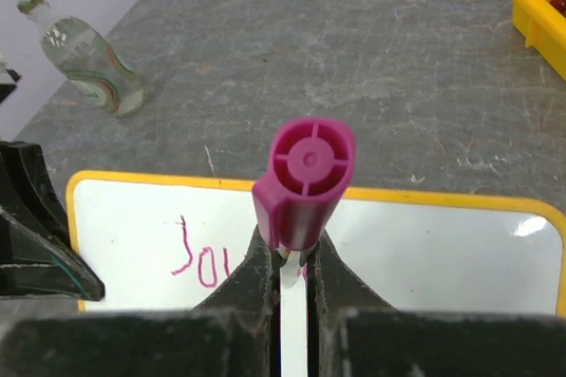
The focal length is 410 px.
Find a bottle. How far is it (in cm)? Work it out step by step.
Location: (74, 46)
Edges: (61, 72), (99, 33)
Span in pixels = √((99 - 61)² + (72 - 33)²) = 54 px
True span ≈ 6.4 cm
Distance = focal length · true span / span in pixels = 410 · 6.4 / 54 = 48.6 cm
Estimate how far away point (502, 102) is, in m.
0.38
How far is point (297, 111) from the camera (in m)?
0.46
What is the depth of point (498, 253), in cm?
18.5
